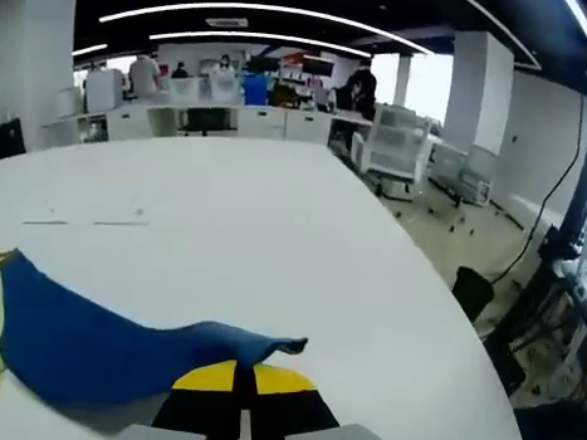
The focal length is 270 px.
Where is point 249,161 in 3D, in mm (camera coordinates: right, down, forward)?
(-112, -156, 686)

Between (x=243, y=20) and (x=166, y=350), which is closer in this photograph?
(x=166, y=350)

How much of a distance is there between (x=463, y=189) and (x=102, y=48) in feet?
25.728

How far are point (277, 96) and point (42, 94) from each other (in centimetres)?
249.4

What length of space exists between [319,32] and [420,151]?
18.423 ft

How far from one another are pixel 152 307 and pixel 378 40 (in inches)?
273.56

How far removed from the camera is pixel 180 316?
23.6cm

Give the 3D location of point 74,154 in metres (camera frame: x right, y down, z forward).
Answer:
(-0.736, -0.258, 0.672)

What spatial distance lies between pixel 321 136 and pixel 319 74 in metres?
3.131

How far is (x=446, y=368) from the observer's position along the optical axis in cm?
22.1

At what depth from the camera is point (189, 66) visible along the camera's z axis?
567.2 cm

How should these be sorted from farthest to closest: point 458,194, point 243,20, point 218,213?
point 243,20 → point 458,194 → point 218,213

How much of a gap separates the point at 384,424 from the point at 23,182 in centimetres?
93.3

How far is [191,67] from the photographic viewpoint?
5702 mm

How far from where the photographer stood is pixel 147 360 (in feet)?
0.577

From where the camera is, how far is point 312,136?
225.5 centimetres

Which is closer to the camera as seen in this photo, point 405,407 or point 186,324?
point 405,407

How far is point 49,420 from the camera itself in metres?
0.095

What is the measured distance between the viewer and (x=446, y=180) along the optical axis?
2694mm

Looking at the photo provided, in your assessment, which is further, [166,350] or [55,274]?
[55,274]

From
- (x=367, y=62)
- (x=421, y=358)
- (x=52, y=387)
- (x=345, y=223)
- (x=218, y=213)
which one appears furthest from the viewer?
(x=367, y=62)

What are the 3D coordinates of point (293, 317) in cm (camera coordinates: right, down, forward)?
(0.2, 10.0, 26.2)

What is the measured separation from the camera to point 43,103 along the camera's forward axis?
166.4 cm
